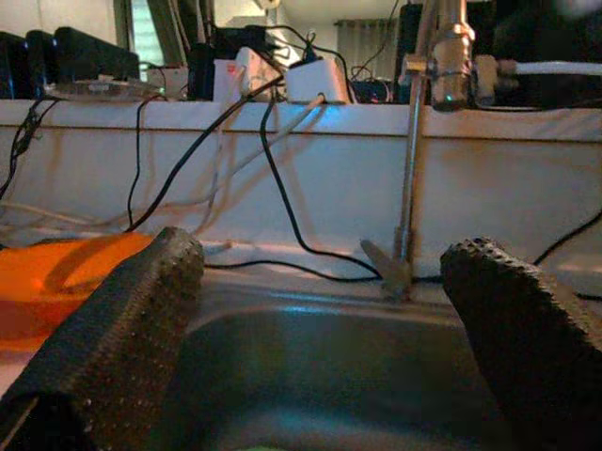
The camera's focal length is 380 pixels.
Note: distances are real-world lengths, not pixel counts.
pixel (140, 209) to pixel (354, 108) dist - 0.33 metres
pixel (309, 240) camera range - 0.52 metres
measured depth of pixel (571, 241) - 0.46 metres
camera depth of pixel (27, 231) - 0.60 metres
